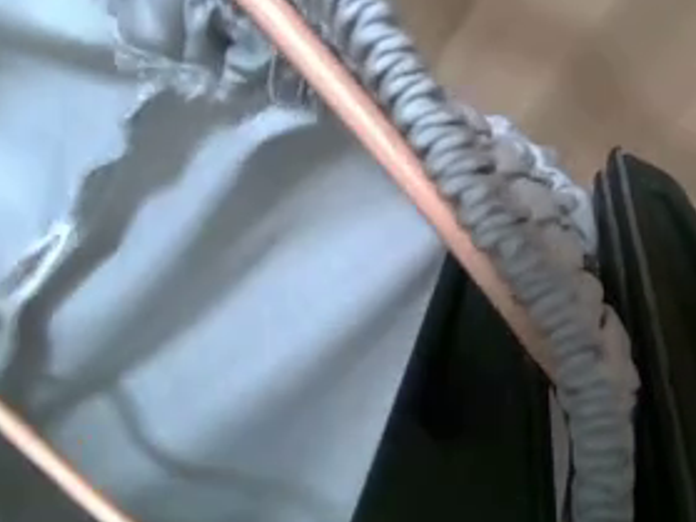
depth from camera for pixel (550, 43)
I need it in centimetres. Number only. 57.1
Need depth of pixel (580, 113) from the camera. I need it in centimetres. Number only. 59.3
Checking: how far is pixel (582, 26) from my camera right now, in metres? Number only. 0.549
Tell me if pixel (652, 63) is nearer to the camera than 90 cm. yes
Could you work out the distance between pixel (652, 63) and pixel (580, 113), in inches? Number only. 2.8
